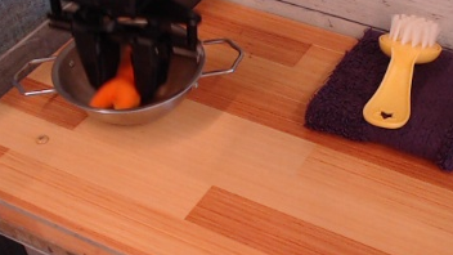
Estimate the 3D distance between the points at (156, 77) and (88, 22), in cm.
5.2
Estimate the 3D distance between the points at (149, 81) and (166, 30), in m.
0.035
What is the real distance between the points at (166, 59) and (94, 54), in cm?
4.5
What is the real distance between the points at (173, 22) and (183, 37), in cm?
1.9
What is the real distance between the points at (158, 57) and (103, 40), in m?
0.045
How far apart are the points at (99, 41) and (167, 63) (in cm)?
4.4
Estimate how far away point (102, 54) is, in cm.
50.0
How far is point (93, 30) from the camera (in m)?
0.480
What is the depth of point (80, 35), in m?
0.481
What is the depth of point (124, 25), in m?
0.487
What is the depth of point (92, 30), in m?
0.480
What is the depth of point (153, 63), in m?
0.480
